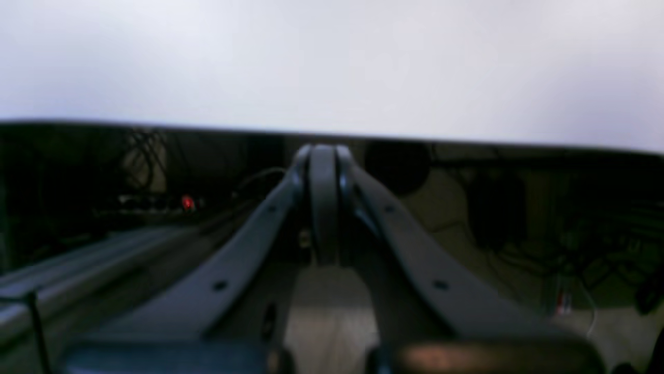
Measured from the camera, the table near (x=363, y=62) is 18.8 cm away.
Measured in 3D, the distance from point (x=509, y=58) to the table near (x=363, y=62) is 10.5 cm.
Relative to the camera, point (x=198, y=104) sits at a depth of 18.1 cm.
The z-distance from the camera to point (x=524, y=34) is 19.8 cm.
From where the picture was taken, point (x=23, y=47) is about 17.3 cm away.
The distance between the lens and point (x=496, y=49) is 19.8 cm.
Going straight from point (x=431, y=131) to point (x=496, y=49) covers 7.4 cm.
